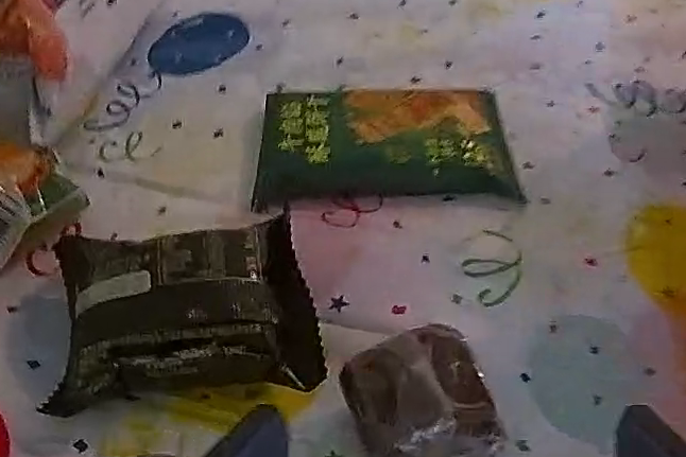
For the dark green packet at pixel (x=392, y=146) to end up at the black packet at pixel (x=185, y=311), does it shift right or left?
left
How must the dark green packet at pixel (x=392, y=146) translate in the camera frame (left/right, up/down, forward/back) to arrive where the small brown wrapped cake at pixel (x=426, y=390) is? A rough figure will do.
right 1 centimetre; down 6 centimetres; back 7 centimetres
Regarding the picture, is the black packet at pixel (x=185, y=311) down or up from the small brown wrapped cake?
up
